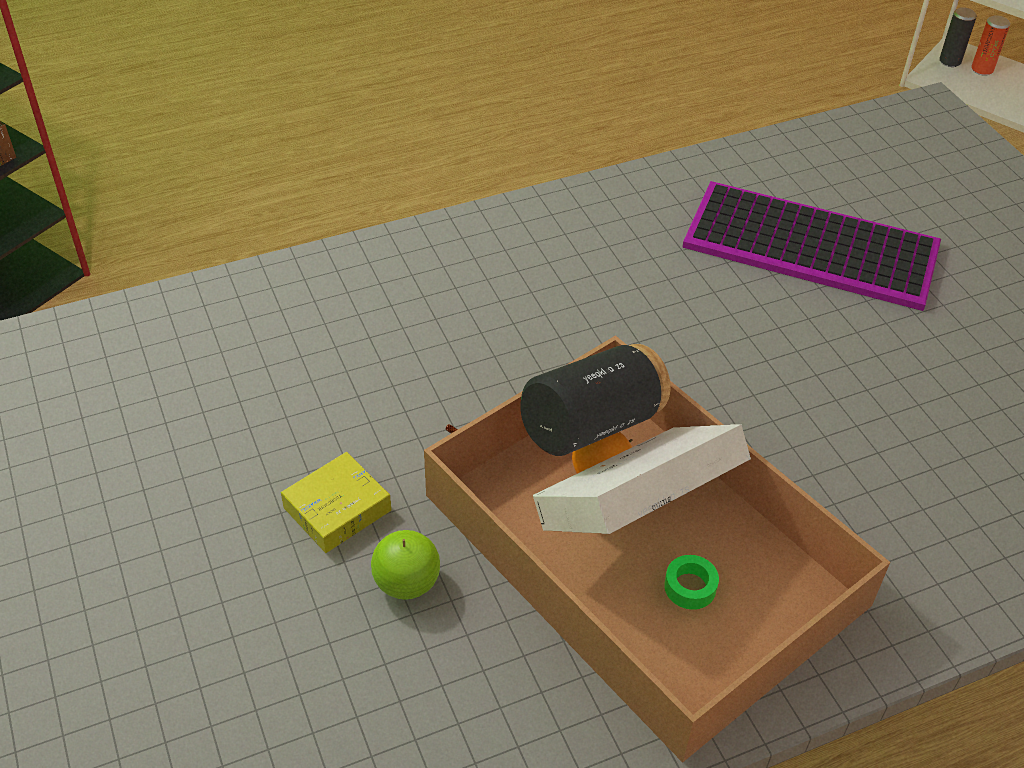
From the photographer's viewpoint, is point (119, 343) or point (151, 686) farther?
point (119, 343)

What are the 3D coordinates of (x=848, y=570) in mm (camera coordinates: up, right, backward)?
(-182, 328, -1224)

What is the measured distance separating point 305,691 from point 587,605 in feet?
0.917

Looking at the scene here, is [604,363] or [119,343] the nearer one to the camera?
[604,363]

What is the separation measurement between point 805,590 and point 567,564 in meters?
0.235

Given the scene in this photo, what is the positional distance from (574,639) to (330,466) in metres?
0.315

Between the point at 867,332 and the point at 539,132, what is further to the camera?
the point at 539,132

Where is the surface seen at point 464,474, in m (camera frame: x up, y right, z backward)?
(-0.095, -0.050, -1.326)

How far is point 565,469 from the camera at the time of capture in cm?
133.4

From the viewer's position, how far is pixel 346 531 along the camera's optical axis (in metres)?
1.261

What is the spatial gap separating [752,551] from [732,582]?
4.5cm

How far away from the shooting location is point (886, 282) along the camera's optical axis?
4.991ft

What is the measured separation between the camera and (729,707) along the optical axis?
3.635 ft

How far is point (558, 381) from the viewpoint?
120.1 cm

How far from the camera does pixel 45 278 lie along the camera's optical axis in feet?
8.128

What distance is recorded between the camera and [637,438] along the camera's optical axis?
1.365 metres

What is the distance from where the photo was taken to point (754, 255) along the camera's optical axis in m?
1.554
